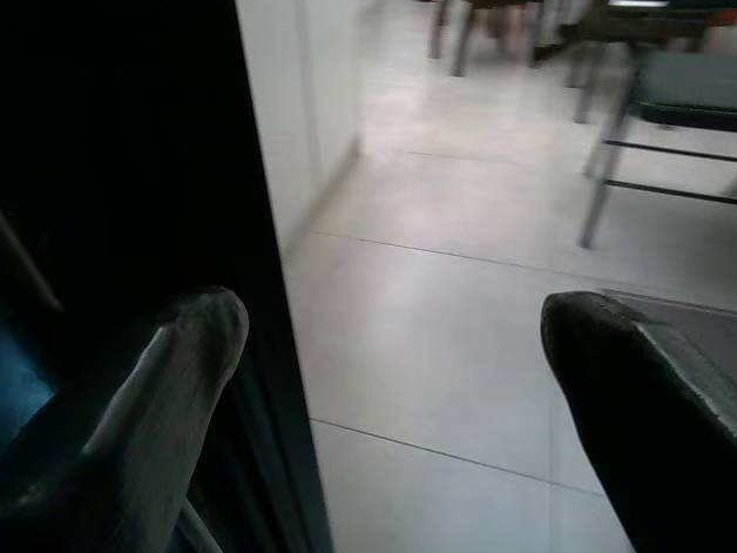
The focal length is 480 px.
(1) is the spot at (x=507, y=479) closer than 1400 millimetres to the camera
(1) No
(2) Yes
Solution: (2) Yes
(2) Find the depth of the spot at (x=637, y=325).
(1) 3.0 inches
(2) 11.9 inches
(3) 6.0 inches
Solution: (1) 3.0 inches
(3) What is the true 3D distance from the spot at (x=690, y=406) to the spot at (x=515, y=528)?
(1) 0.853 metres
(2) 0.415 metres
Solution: (1) 0.853 metres
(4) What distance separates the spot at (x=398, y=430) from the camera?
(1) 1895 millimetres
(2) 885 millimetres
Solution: (2) 885 millimetres
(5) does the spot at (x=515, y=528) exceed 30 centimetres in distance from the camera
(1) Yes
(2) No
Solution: (1) Yes
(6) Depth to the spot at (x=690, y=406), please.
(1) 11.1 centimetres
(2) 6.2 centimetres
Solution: (2) 6.2 centimetres
